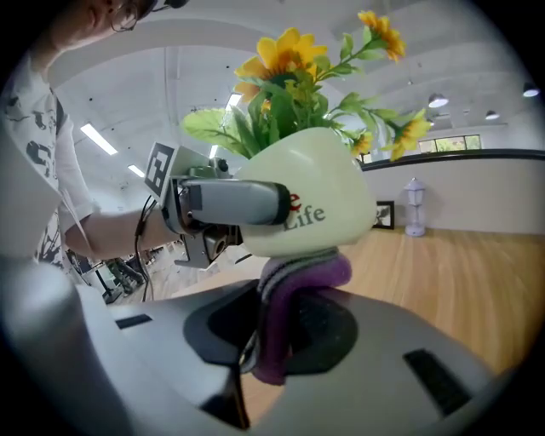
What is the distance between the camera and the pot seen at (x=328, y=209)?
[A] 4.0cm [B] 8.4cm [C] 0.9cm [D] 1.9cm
B
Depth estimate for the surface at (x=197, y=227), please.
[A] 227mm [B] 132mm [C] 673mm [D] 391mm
B
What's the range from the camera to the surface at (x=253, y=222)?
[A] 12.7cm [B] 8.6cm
B
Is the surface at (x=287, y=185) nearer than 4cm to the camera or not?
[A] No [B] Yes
A
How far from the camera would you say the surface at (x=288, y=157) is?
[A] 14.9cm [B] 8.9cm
B
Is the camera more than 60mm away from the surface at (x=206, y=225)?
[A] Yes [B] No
A
